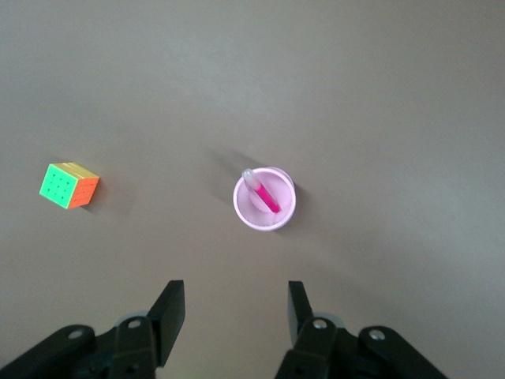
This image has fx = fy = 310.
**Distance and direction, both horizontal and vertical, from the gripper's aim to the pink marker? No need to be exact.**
1 cm right and 5 cm up.

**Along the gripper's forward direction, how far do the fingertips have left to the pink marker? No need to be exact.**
27 cm.

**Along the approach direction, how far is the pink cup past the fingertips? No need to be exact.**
34 cm.

